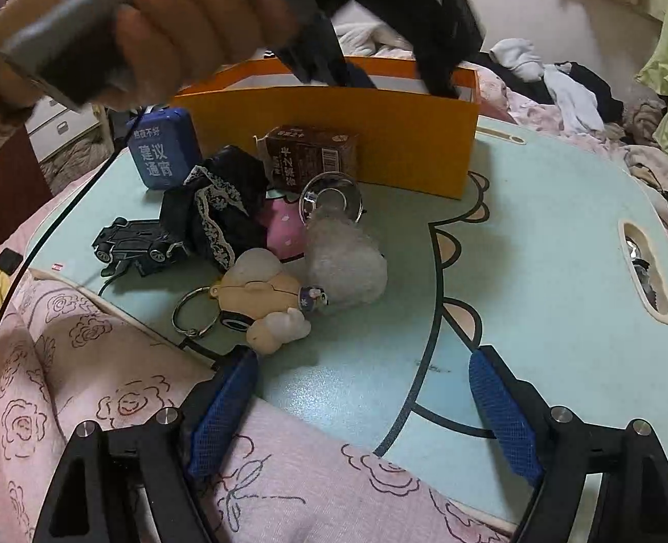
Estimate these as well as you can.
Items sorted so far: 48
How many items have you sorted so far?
48 items
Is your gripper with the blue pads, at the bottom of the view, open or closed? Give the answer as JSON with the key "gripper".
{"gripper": "open"}
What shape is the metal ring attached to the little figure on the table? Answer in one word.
Round
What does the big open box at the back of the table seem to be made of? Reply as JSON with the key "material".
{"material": "cardboard"}
how far away is the surface at column 163, row 272 from the spot at column 307, row 154
Measure in centimetres. Reply in plain English.
Between the spot at column 307, row 154 and the surface at column 163, row 272, the distance is 11.1 cm.
